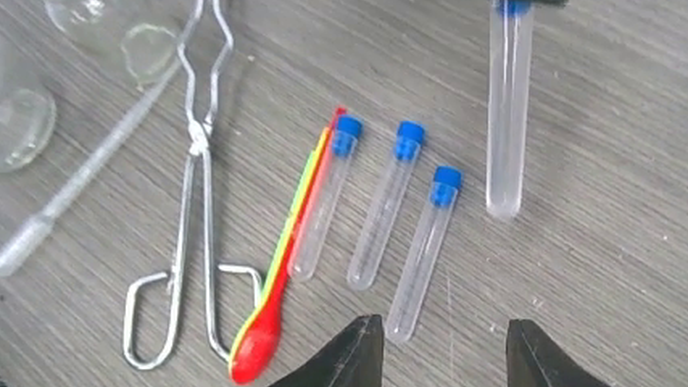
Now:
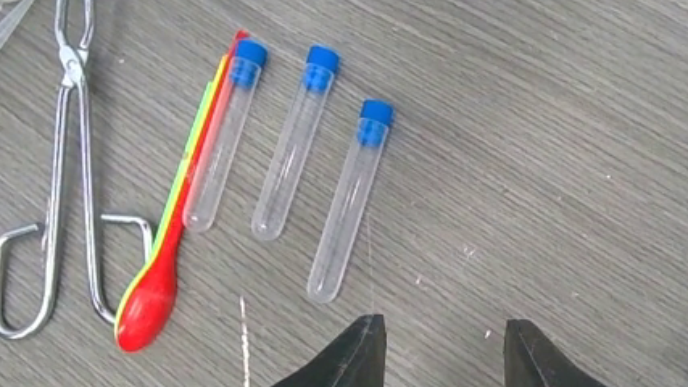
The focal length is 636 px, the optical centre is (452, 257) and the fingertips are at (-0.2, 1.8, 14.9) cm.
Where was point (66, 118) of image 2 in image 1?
[192, 181]
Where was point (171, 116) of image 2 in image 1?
[279, 181]
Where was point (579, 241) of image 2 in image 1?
[638, 295]
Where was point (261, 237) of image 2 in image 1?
[355, 287]
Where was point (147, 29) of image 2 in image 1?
[260, 105]
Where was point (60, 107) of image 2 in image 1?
[187, 172]
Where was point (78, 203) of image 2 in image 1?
[199, 255]
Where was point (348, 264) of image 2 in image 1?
[424, 309]
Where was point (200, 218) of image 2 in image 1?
[302, 269]
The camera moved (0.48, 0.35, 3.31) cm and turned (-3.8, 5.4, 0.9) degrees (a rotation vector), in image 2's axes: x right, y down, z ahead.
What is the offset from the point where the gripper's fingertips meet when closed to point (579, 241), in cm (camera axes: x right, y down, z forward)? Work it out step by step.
Same point in image 1: (638, 295)
Lens distortion: small
Without the rotation = (638, 295) rotated by (3.8, -5.4, -0.9) degrees = (574, 250)
Shift in y = 250 - 241 = 9 px, too small to triangulate
Depth by eye ≈ 24.7 cm
Right of the camera = (x - centre x) × depth / focal length = (579 - 452) × 24.7 / 636 = 4.9 cm
Down from the camera = (y - centre y) × depth / focal length = (241 - 257) × 24.7 / 636 = -0.6 cm
From the fingertips = (right, down, depth) - fingertips = (4.9, -0.6, 24.7) - (-0.2, 1.8, 14.9) = (5.1, -2.4, 9.8) cm
Between the fingers? no
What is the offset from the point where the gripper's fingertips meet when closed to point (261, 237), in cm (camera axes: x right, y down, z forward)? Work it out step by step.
Same point in image 1: (355, 287)
Lens distortion: small
Without the rotation = (355, 287) rotated by (3.8, -5.4, -0.9) degrees = (293, 247)
Shift in x = 293 - 261 = 32 px
Pixels from centre = 293 - 452 = -159 px
Depth = (focal length × move right - pixels from centre × move ahead) / shift = (636 × 0.48 - (-159) × 3.31) / 32 = (305.28 - (-526.29)) / 32 = 831.57 / 32 = 26.0 cm
Right of the camera = (x - centre x) × depth / focal length = (261 - 452) × 26.0 / 636 = -7.8 cm
Down from the camera = (y - centre y) × depth / focal length = (237 - 257) × 26.0 / 636 = -0.8 cm
From the fingertips = (right, down, depth) - fingertips = (-7.8, -0.8, 26.0) - (-0.2, 1.8, 14.9) = (-7.6, -2.6, 11.1) cm
Between the fingers? no
